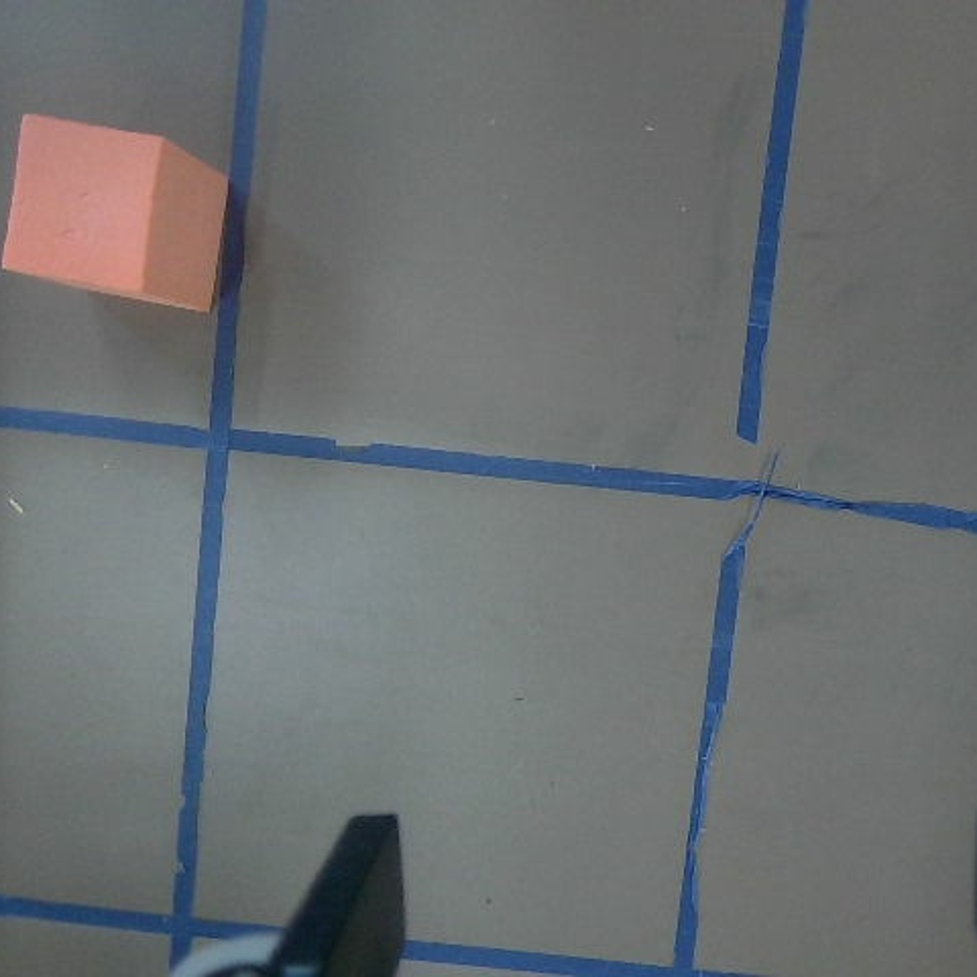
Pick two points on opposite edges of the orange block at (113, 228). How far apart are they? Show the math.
Real size ≈ 6.2 cm
Edge pixels: (103, 292), (130, 133)
Size in pixels = √((130 − 103)² + (292 − 133)²) = 161 px
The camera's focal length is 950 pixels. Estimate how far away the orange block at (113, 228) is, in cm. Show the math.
Depth = focal length × real size ÷ size in pixels = 950 × 6.2 ÷ 161 = 36.6 cm
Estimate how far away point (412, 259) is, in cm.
42.7
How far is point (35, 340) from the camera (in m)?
0.432
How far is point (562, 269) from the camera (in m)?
0.427
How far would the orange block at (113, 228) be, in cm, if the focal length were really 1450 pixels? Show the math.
Depth = focal length × real size ÷ size in pixels = 1450 × 6.2 ÷ 161 = 55.8 cm
